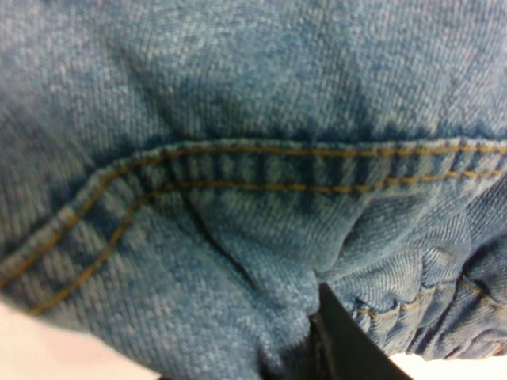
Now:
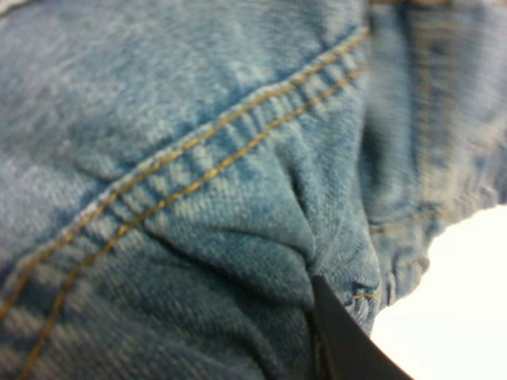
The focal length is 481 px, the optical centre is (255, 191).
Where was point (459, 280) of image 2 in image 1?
out of view
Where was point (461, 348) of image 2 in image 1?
out of view
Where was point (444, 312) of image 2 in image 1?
out of view
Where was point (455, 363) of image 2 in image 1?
out of view
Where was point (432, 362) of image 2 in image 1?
out of view
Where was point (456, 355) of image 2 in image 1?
out of view
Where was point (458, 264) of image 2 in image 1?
out of view
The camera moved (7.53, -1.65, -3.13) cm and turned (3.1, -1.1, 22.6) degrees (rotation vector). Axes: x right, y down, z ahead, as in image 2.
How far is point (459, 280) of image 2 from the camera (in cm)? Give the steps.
Same point in image 1: out of view, so can't triangulate
Estimated depth ≈ 27.9 cm
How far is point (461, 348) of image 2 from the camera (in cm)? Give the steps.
Same point in image 1: out of view, so can't triangulate
Estimated depth ≈ 30.9 cm
